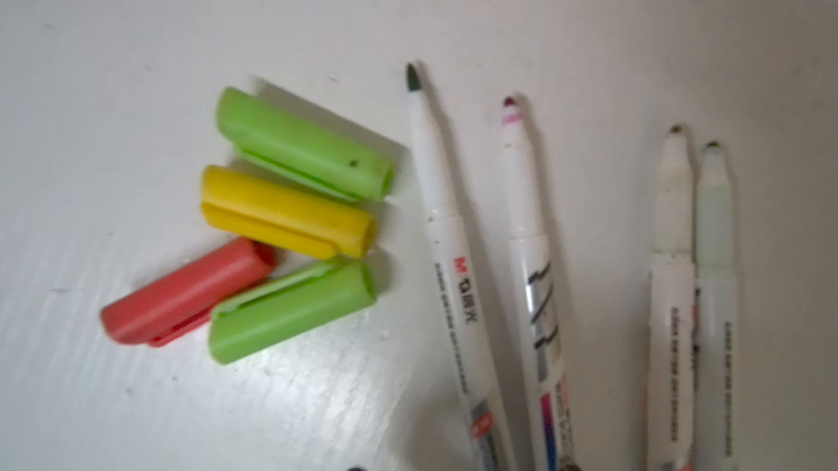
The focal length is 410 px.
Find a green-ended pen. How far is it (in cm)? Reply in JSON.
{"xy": [449, 280], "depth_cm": 10.6}
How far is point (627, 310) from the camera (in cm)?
10.8
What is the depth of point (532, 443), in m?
0.11
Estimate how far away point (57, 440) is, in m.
0.11
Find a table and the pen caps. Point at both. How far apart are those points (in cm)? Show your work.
Table: pixel (50, 26), depth ≈ 10.3 cm
Pen caps: pixel (286, 214), depth ≈ 9.7 cm
Offset across the image ≈ 7.5 cm
Depth offset = 10.3 − 9.7 = 0.6 cm
Total distance = √(offset across the image² + depth offset²) = √(7.5² + 0.6²) = 7.5 cm
